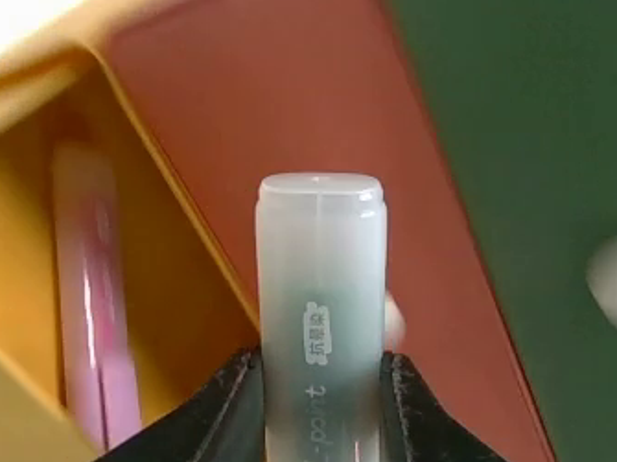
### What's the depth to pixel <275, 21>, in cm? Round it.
16 cm

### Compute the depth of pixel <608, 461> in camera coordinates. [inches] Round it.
8 in

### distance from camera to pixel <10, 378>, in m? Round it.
0.15 m

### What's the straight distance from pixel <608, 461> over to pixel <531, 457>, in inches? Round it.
1 in

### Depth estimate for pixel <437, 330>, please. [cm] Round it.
20 cm

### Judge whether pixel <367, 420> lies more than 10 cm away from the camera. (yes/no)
Yes

